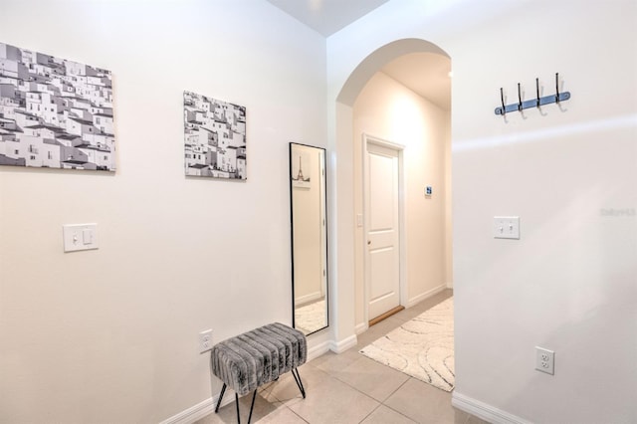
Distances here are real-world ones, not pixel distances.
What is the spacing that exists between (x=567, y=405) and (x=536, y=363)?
0.21 metres

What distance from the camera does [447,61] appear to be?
2.87 m

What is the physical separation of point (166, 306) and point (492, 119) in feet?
6.90

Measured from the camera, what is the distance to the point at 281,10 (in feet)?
6.98

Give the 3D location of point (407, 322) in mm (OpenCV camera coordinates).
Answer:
(949, 1182, 3100)

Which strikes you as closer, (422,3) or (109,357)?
(109,357)

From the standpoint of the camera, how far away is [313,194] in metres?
2.36

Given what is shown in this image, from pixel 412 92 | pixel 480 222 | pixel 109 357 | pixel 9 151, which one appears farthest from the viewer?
pixel 412 92

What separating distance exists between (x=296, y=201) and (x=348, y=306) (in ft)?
3.50

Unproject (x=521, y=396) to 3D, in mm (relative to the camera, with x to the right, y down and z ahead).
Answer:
(1108, 1010, 1592)

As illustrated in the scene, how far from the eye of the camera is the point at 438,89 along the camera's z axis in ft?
11.7

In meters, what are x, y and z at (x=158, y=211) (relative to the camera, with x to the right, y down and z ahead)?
(-0.87, 0.00, 1.58)

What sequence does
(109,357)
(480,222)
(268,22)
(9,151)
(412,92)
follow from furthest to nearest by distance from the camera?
1. (412,92)
2. (268,22)
3. (480,222)
4. (109,357)
5. (9,151)

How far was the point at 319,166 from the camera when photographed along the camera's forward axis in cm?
242

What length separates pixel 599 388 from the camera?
1.38 meters

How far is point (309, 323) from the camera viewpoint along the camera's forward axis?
7.70 ft

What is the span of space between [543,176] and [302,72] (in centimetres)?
177

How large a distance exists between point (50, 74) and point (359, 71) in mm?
1903

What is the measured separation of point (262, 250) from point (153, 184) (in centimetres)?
79

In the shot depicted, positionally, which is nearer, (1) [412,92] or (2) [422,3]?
(2) [422,3]

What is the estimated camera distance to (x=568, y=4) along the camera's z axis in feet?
4.62

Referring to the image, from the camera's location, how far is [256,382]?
5.16ft

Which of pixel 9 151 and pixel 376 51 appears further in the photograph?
pixel 376 51
